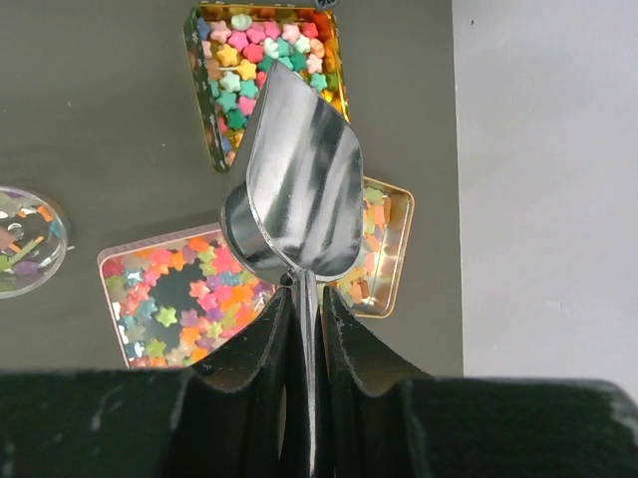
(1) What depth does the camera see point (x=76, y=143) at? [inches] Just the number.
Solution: 15.2
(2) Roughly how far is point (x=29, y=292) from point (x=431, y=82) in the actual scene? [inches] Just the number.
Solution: 23.8
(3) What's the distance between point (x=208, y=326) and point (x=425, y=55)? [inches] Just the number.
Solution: 20.2
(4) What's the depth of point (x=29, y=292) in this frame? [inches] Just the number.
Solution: 14.9
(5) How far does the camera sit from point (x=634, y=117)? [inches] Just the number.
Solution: 17.8
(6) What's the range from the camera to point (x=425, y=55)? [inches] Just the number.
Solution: 23.9
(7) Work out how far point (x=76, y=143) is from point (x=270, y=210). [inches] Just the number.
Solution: 13.6
